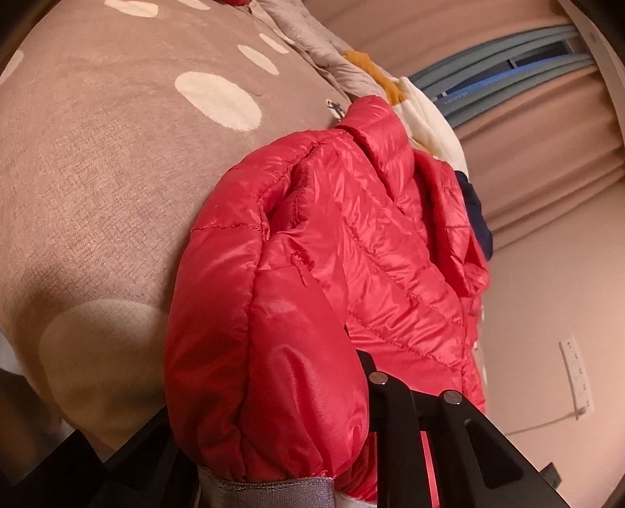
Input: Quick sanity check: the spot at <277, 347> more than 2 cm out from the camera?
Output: yes
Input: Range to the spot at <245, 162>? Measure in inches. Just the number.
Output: 4.2
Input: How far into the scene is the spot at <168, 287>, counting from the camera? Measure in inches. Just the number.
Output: 2.8
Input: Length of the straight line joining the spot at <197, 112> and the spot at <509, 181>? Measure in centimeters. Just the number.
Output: 166.9
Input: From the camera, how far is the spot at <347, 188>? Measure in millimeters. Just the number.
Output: 157
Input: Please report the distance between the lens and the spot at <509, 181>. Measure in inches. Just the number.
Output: 44.0
